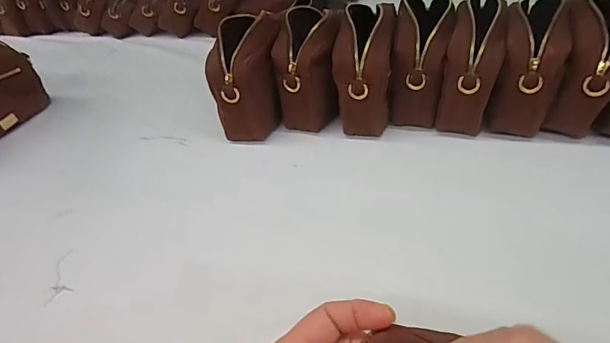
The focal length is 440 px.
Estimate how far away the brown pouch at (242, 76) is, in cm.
60.0
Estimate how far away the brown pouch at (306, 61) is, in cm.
61.3
